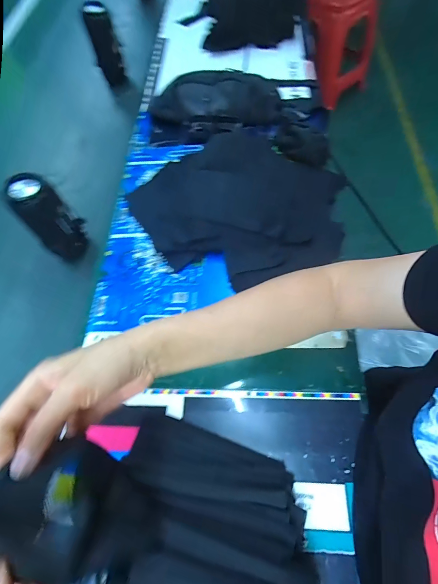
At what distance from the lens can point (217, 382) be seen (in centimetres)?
39.1

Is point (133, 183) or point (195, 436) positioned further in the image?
point (133, 183)

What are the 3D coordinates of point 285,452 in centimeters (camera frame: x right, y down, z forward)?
(7.7, 18.8, 35.0)

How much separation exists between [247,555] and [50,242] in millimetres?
460

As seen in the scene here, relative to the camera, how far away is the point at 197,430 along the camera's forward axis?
0.365m

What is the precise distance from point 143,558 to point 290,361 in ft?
0.816

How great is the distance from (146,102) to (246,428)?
2.204ft

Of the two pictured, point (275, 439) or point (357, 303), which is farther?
point (275, 439)

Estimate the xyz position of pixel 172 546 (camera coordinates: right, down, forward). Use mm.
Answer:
(-40, 221, 262)

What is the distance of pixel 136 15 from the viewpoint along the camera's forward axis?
0.808m

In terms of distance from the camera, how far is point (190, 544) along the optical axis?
265 millimetres

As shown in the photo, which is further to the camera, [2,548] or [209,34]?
[209,34]

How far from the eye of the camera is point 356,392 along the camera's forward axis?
1.209ft

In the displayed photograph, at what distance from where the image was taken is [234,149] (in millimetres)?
465

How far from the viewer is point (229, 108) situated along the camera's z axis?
56.5 cm

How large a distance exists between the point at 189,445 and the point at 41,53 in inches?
40.54

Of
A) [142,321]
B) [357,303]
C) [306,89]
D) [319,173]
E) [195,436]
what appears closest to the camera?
[357,303]

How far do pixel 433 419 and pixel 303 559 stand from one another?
0.219 m

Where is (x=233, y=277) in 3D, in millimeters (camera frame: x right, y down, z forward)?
(22, -21, 441)

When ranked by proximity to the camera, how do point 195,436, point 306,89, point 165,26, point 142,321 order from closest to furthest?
point 195,436 < point 142,321 < point 306,89 < point 165,26

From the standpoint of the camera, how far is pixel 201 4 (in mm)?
667

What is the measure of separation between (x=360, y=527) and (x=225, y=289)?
1.031ft

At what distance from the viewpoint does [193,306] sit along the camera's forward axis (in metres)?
0.444
